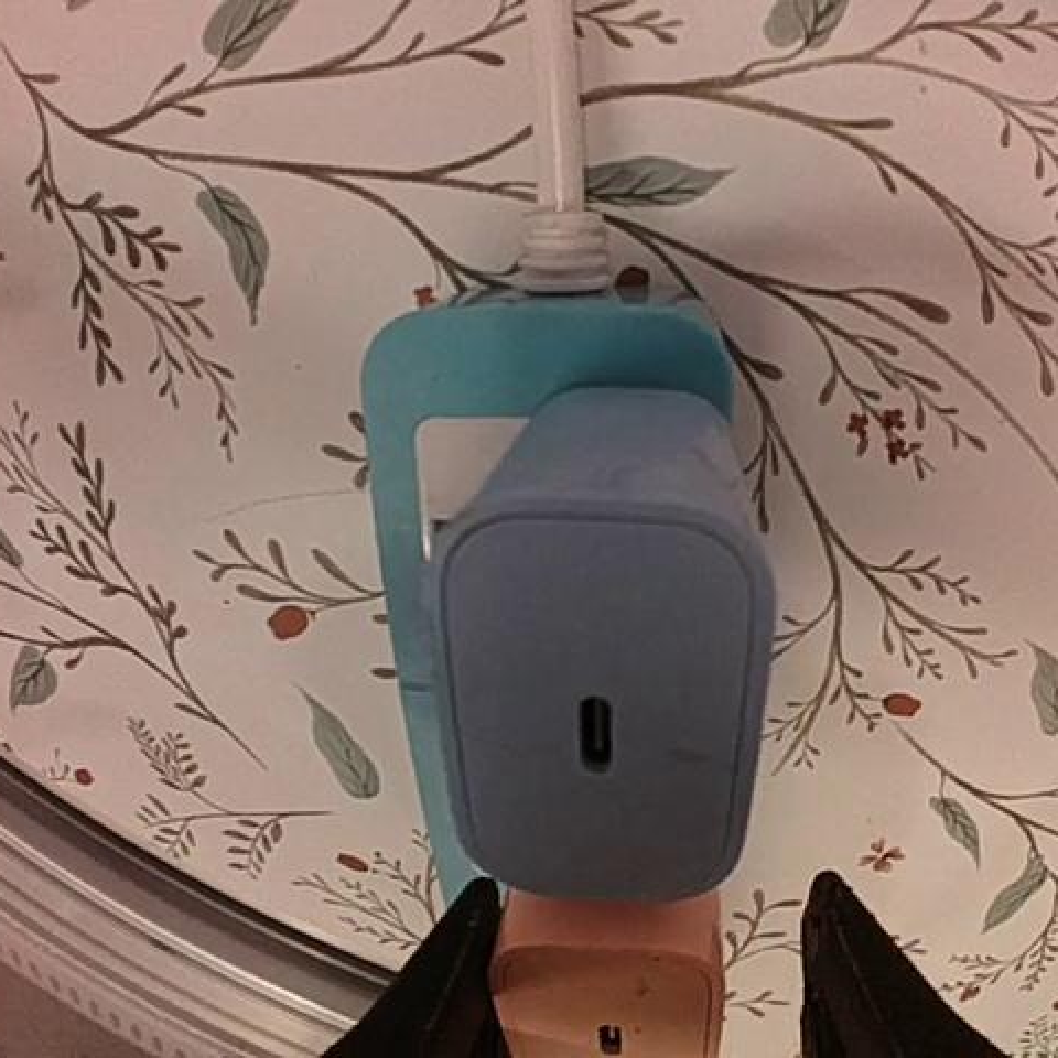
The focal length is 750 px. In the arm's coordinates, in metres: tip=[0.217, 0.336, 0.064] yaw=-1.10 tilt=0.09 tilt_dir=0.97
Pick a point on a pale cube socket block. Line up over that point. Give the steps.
Pale cube socket block: at (589, 979)
Where the gripper would land: (653, 912)
Gap right in the picture ≈ -0.007 m
Gap up in the picture ≈ 0.011 m (measured parallel to the ground, though from here the point appears below the landing spot)
Picture right, in the arm's axes = (cos(yaw), sin(yaw)) = (cos(-1.10), sin(-1.10)) = (0.454, -0.891)
Picture up, in the arm's axes = (-sin(yaw), cos(yaw)) = (0.891, 0.454)
Move = gap right * picture right + gap up * picture up = -0.007 * (0.454, -0.891) + 0.011 * (0.891, 0.454) = (0.007, 0.011) m
Target = tip + move = (0.217, 0.336) + (0.007, 0.011) = (0.224, 0.347) m
Length of the move = sqrt(0.007^2 + 0.011^2) = 0.013 m
Lined up to begin with (within 0.02 m)? 0.013 < 0.02, so yes
